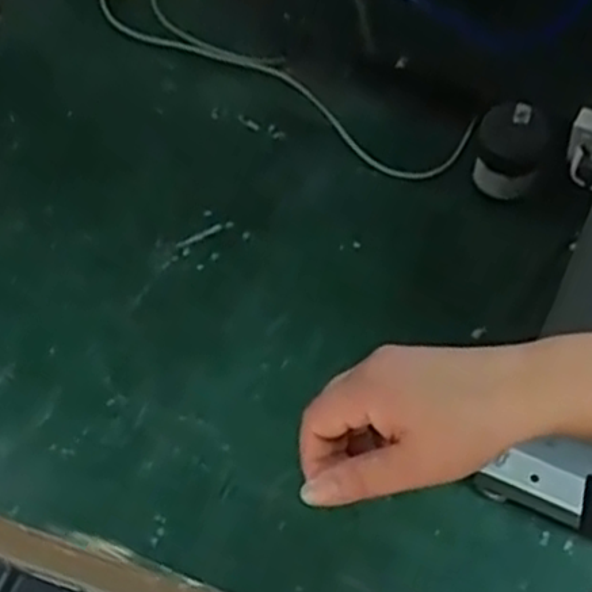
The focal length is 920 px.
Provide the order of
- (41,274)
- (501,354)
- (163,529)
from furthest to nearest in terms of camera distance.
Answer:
(41,274)
(163,529)
(501,354)

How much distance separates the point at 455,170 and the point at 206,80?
1.641ft

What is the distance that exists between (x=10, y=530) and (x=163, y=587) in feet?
0.289

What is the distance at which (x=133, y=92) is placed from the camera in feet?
5.687

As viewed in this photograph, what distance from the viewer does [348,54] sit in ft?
5.607

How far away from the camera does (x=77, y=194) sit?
1620mm

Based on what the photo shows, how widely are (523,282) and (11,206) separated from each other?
2.853ft

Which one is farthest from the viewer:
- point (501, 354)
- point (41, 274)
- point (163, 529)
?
point (41, 274)

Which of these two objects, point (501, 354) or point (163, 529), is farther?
point (163, 529)

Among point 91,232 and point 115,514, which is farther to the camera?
point 91,232

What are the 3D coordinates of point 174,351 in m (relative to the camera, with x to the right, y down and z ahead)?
(-0.196, 0.092, 1.493)

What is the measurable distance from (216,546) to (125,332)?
1.271 feet

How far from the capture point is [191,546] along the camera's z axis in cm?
129.9

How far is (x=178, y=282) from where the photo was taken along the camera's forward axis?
1.547m

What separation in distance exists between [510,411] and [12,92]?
152.4cm

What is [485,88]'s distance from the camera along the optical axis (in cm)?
165.2

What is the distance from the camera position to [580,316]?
0.948 metres

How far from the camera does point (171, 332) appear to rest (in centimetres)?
150.8

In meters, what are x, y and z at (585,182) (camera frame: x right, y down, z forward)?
(0.460, -0.178, 1.480)

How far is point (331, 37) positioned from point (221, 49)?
0.226 meters

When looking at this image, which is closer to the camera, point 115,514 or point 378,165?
point 115,514

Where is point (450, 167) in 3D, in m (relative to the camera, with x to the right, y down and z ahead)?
(0.258, -0.211, 1.562)

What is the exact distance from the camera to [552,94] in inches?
63.17
